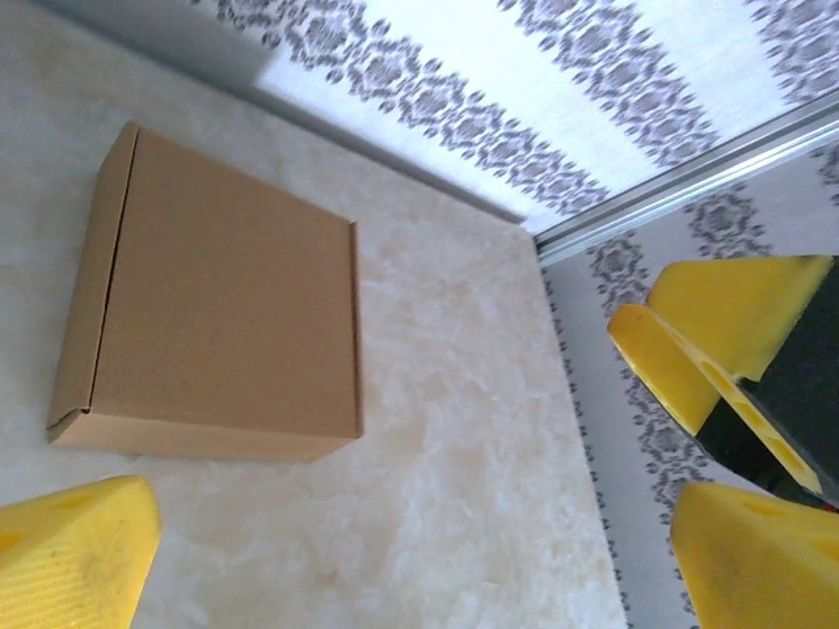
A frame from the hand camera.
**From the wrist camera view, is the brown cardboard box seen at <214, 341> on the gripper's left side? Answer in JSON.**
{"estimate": true}

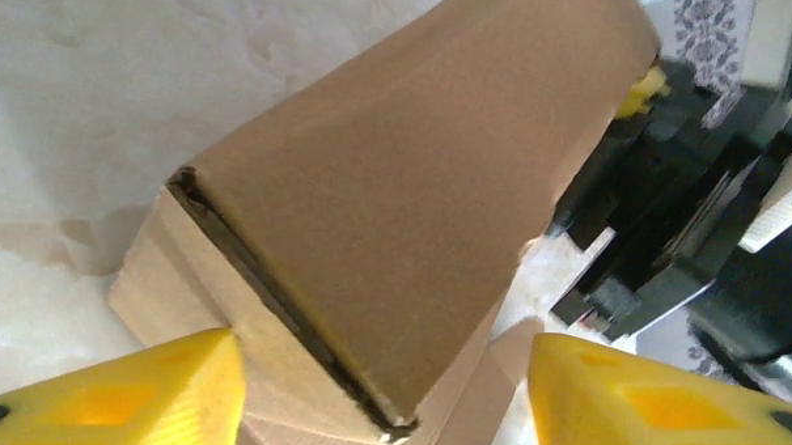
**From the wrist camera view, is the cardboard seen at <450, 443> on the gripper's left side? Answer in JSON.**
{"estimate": false}

